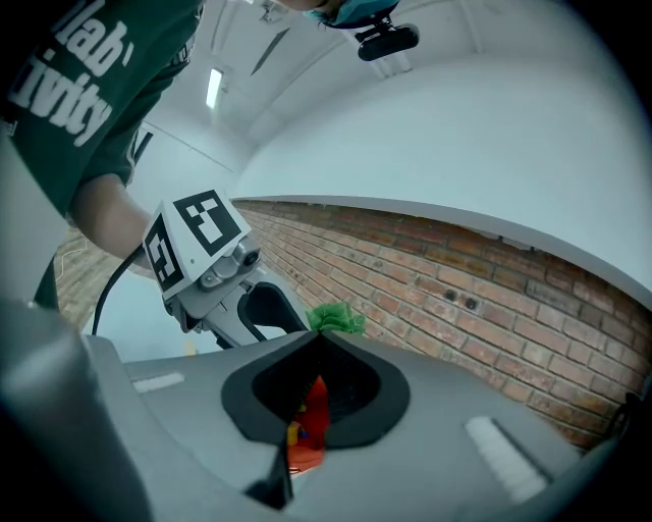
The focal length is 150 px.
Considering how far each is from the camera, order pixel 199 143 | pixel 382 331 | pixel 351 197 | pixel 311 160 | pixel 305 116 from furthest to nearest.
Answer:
pixel 199 143, pixel 305 116, pixel 311 160, pixel 351 197, pixel 382 331

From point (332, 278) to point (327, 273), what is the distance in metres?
0.046

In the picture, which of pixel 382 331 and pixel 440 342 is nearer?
pixel 440 342

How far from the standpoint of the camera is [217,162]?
3.004 metres

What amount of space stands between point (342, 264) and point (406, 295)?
0.327m

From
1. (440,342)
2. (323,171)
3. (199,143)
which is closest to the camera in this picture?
(440,342)

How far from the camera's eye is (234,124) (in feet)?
9.205

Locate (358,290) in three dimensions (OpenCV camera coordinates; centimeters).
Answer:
(14.1, 14.1, 65.4)

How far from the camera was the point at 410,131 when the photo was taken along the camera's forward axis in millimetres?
550

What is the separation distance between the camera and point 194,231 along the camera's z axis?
93 mm

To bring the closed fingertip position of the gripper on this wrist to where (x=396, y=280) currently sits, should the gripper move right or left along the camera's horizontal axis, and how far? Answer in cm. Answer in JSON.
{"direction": "right", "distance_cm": 28.0}

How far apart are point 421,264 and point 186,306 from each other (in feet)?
2.042

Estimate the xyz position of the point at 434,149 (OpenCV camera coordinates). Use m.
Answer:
(0.421, -0.419, 0.450)

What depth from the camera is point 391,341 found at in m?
0.502

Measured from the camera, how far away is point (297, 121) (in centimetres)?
178.8

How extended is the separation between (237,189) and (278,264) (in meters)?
2.749

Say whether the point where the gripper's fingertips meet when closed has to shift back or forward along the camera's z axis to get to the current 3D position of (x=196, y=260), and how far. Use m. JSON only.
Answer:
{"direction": "back", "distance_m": 0.019}

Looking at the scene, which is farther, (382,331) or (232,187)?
(232,187)

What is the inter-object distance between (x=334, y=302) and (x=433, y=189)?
0.612m

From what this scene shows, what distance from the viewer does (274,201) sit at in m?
1.535

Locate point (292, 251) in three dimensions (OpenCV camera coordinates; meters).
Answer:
(-0.225, -0.043, 1.043)

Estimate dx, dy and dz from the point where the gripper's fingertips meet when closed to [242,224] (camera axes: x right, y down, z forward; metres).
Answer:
(-0.076, -0.086, 0.035)

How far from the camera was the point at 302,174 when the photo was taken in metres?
1.068

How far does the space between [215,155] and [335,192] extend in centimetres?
414.1

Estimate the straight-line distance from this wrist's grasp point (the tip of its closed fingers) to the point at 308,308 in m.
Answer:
0.743

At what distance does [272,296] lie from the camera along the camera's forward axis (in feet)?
0.558
